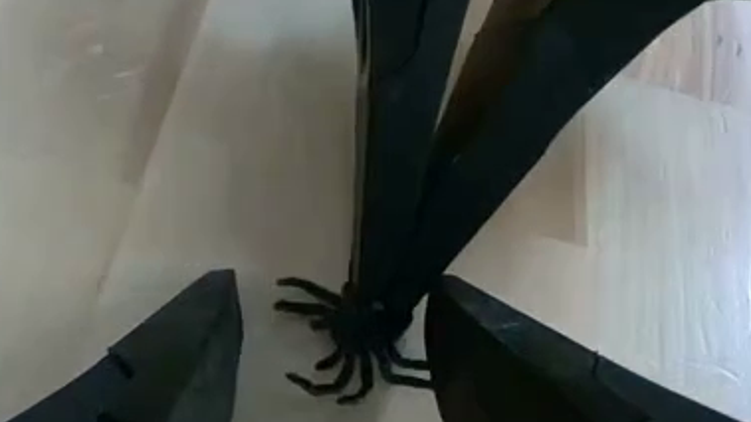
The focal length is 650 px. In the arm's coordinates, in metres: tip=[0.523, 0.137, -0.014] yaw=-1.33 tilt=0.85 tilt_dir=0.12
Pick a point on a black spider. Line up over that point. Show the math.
Black spider: at (363, 329)
Where the gripper would land: (345, 313)
Gap right in the image ~ 0.002 m
Gap up in the image ~ -0.004 m
Image right, in the arm's axes = (cos(yaw), sin(yaw)) = (cos(-1.33), sin(-1.33)) = (0.238, -0.971)
Image up, in the arm's axes = (-sin(yaw), cos(yaw)) = (0.971, 0.238)
Move = gap right * image right + gap up * image up = 0.002 * (0.238, -0.971) + (-0.004) * (0.971, 0.238) = (-0.003, -0.003) m
New position = tip + move = (0.523, 0.137) + (-0.003, -0.003) = (0.520, 0.134) m
Distance to move = sqrt((-0.003)**2 + (-0.003)**2) = 0.004 m
Lined up before moving (within 0.02 m)? 0.004 < 0.02, so yes
